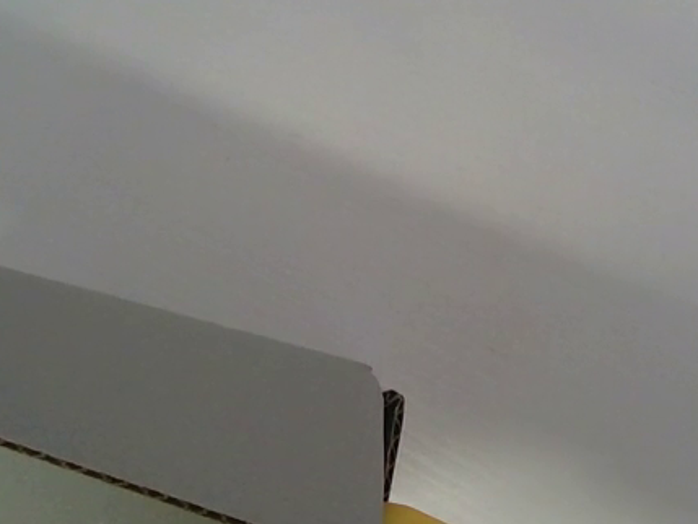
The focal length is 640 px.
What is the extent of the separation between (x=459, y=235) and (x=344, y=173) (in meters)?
0.043

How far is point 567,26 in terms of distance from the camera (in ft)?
0.743

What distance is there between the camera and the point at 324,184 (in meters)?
0.212

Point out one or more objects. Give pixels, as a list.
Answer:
- paper box [109, 393]

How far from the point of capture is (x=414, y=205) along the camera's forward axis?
0.211 metres

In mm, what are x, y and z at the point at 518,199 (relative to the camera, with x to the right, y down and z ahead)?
(56, -21, 212)

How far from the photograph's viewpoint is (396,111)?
21.9 centimetres

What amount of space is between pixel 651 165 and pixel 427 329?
0.095 meters

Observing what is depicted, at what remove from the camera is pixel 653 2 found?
0.229m

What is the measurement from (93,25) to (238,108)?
0.196 feet

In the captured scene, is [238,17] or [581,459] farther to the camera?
[238,17]

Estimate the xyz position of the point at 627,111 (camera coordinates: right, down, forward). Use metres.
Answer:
(0.095, -0.051, 0.219)

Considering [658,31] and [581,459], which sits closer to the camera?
[581,459]

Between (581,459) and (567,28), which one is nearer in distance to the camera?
(581,459)

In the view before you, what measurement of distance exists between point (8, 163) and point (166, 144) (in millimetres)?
53

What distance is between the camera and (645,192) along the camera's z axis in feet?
0.697

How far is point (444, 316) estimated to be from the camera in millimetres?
203

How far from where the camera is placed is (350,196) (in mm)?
212
